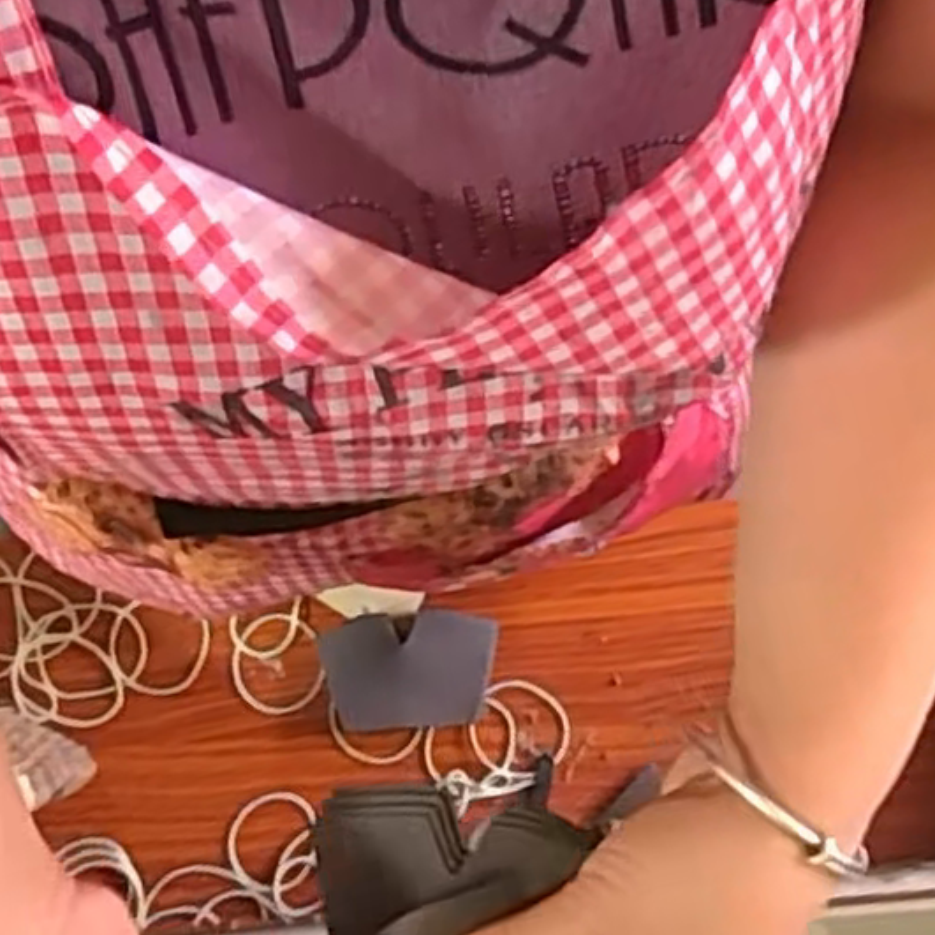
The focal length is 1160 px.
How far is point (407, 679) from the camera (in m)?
0.585
